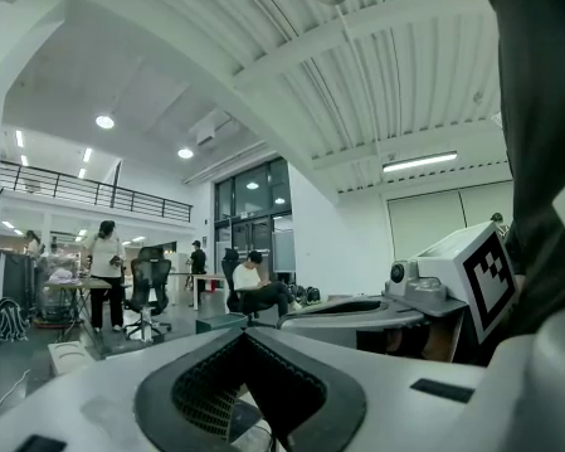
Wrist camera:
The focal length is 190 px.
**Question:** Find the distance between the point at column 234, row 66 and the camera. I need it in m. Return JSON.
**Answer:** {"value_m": 1.378}

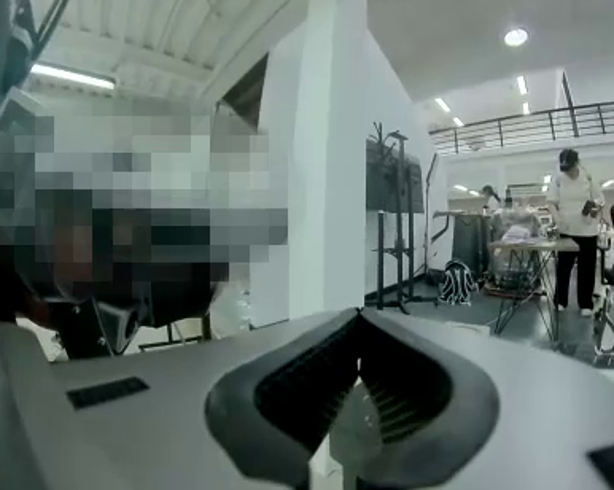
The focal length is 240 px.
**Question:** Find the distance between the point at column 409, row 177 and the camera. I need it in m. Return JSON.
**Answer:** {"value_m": 2.202}

